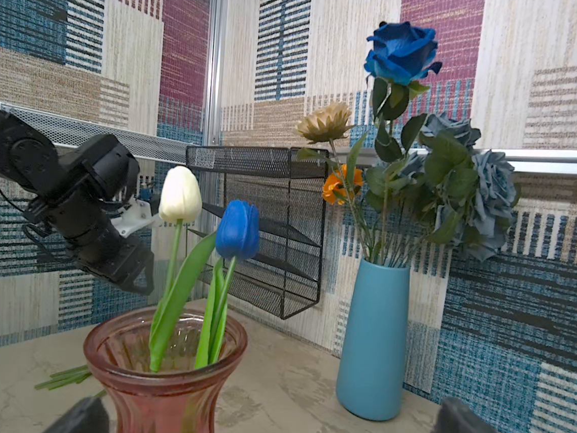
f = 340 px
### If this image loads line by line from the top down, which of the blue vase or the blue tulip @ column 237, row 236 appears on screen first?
the blue tulip

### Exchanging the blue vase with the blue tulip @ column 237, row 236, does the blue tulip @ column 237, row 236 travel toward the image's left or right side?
right

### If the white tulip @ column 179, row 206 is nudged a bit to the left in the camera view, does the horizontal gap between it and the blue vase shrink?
no

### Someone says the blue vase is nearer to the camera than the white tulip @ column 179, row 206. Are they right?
no

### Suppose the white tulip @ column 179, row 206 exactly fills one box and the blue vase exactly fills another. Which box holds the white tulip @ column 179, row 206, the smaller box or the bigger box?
the smaller box

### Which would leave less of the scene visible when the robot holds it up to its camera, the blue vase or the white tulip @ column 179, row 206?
the blue vase

